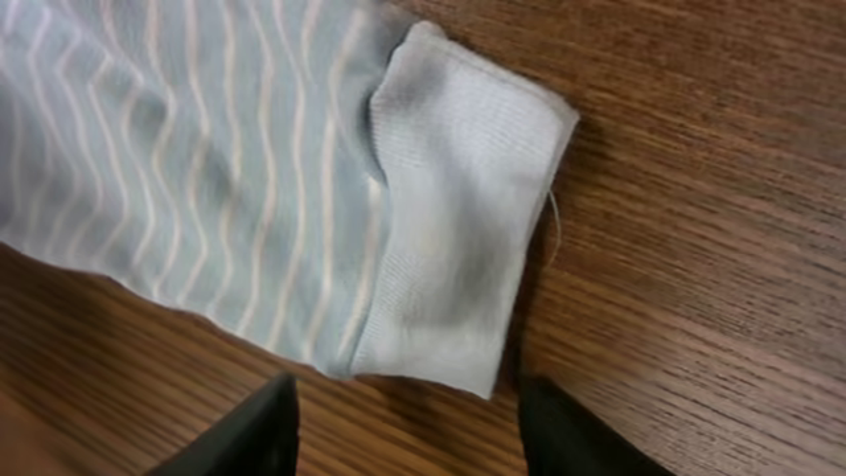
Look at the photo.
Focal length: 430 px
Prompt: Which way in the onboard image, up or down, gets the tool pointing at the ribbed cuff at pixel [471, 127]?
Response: up

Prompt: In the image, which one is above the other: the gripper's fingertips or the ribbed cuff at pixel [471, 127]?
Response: the ribbed cuff at pixel [471, 127]

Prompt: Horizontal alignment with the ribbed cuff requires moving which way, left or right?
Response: right

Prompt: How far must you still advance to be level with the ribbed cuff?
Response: about 1.1cm

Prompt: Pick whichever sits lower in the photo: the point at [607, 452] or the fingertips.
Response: the point at [607, 452]

